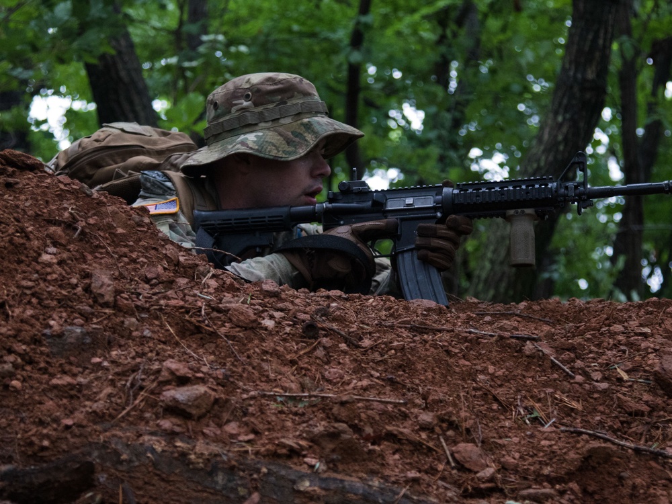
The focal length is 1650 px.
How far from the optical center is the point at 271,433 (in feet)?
15.4

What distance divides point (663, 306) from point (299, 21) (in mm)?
11920

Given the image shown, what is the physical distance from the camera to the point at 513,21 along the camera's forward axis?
63.3ft

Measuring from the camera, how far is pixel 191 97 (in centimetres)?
1253

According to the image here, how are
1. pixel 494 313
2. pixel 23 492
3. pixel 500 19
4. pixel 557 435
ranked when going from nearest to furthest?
1. pixel 23 492
2. pixel 557 435
3. pixel 494 313
4. pixel 500 19

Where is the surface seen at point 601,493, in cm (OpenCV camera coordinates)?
(77, 70, 479)

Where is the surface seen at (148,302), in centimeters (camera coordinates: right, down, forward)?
(-65, 18, 571)

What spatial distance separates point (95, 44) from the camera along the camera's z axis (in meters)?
12.1

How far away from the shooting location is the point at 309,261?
903 centimetres

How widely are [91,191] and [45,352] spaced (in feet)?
6.82

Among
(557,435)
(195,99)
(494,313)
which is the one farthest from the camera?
(195,99)

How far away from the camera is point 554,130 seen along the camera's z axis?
42.8 ft

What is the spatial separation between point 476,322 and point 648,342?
75 cm

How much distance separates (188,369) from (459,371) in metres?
1.21

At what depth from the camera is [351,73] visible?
1620 centimetres

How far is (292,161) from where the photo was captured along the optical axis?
970 cm

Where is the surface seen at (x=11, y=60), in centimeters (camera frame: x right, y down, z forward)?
(-248, -146, 1262)

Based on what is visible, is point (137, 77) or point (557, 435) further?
point (137, 77)

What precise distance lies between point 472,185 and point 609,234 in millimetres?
13538

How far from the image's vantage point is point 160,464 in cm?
436

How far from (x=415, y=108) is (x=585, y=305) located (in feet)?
40.3

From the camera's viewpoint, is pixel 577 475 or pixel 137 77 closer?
pixel 577 475

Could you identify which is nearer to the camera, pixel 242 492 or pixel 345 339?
pixel 242 492
